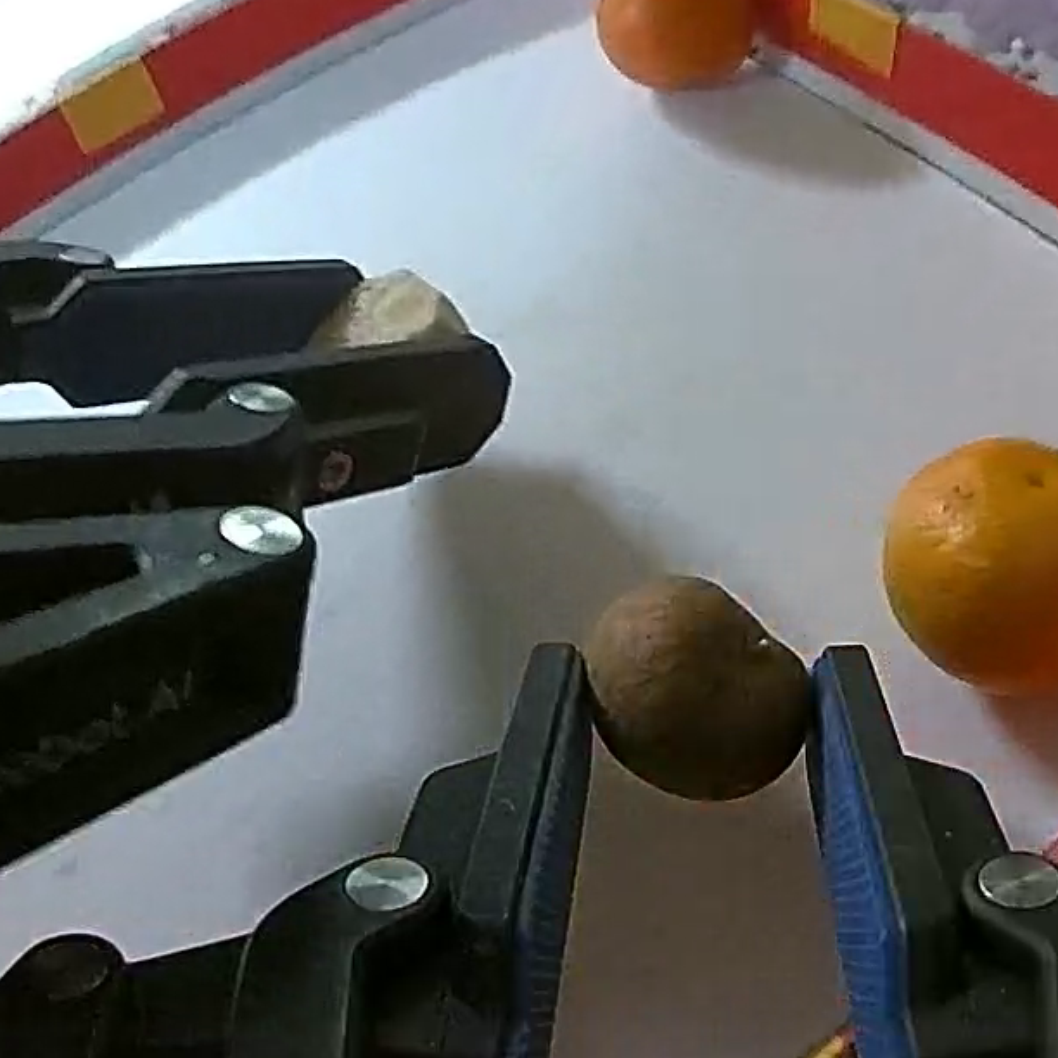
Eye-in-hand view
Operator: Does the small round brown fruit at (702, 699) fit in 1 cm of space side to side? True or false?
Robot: false
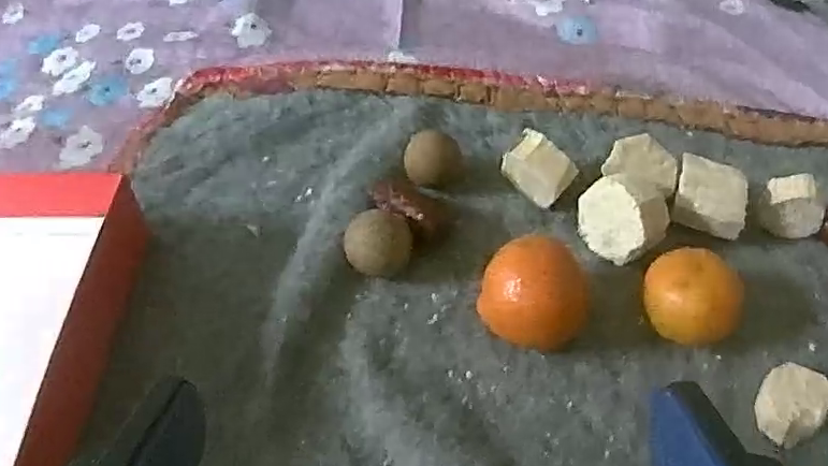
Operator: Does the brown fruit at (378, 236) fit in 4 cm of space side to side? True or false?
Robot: true
